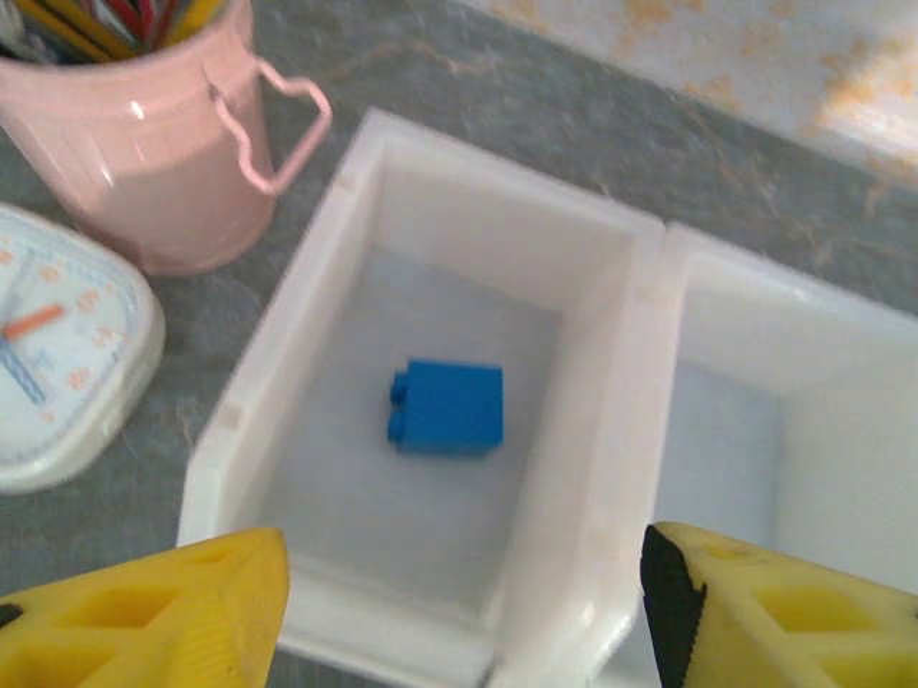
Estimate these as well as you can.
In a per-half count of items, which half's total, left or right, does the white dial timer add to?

left

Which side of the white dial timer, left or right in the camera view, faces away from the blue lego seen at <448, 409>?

left

